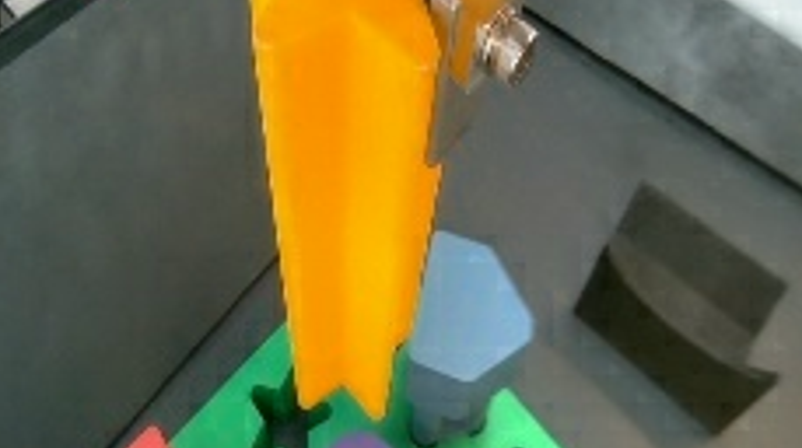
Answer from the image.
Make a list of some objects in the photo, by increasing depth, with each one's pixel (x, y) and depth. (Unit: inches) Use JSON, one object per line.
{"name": "blue-gray hexagonal block", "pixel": [471, 330], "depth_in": 11.1}
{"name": "black curved block", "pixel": [681, 302], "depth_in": 17.7}

